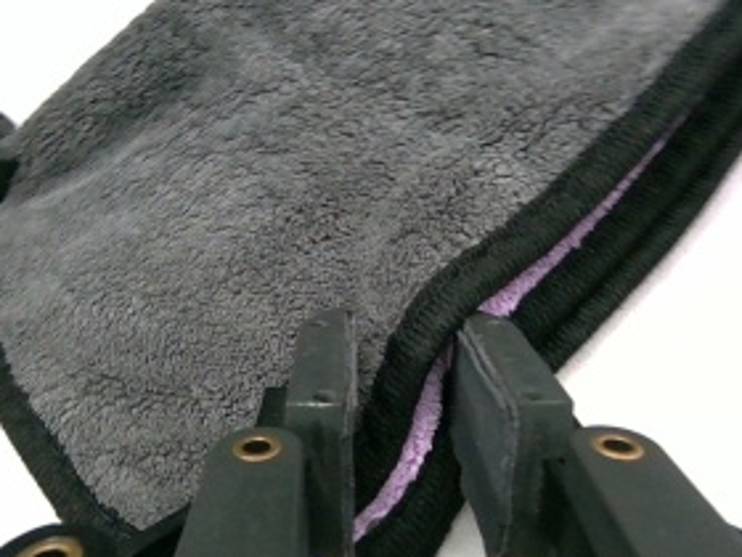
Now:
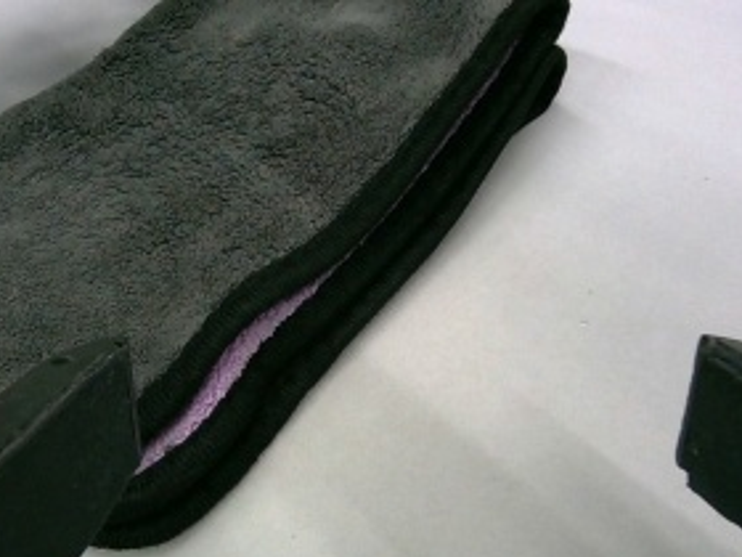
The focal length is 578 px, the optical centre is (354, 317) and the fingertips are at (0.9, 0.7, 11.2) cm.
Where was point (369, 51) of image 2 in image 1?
out of view
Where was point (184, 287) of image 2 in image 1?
[360, 301]
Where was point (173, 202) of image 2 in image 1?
[327, 184]
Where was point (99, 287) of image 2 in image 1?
[250, 300]
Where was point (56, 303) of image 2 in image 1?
[195, 320]
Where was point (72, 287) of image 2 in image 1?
[213, 299]
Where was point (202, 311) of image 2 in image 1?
[380, 333]
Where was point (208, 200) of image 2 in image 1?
[373, 182]
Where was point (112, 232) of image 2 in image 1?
[250, 222]
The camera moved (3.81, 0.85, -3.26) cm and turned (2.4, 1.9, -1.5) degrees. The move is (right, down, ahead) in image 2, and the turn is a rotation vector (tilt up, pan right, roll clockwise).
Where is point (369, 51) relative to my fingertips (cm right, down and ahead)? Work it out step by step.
Same point in image 1: out of view, so can't triangulate
Estimated depth ≈ 17.9 cm
Right of the camera = (x - centre x) · depth / focal length = (369 - 354) · 17.9 / 578 = 0.5 cm
Down from the camera = (y - centre y) · depth / focal length = (51 - 317) · 17.9 / 578 = -8.2 cm
From the fingertips = (right, down, depth) - fingertips = (0.5, -8.2, 17.9) - (0.9, 0.7, 11.2) = (-0.4, -8.9, 6.7) cm
Between the fingers? no
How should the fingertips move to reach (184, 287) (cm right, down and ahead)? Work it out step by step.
Same point in image 1: (360, 301)
Lens distortion: small
Corrected for the turn = (360, 301) rotated by (-2.4, -1.9, 1.5) degrees = (341, 325)
Disparity in x = 341 - 184 = 157 px
Pixels from centre = 341 - 354 = -13 px
Depth = (focal length · move right - pixels from centre · move ahead) / disparity = (578 · 3.81 - (-13) · (-3.26)) / 157 = (2202.18 - 42.38) / 157 = 2159.8 / 157 = 13.8 cm
Right of the camera = (x - centre x) · depth / focal length = (184 - 354) · 13.8 / 578 = -4.1 cm
Down from the camera = (y - centre y) · depth / focal length = (287 - 317) · 13.8 / 578 = -0.7 cm
From the fingertips = (right, down, depth) - fingertips = (-4.1, -0.7, 13.8) - (0.9, 0.7, 11.2) = (-5.0, -1.4, 2.6) cm
Between the fingers? no
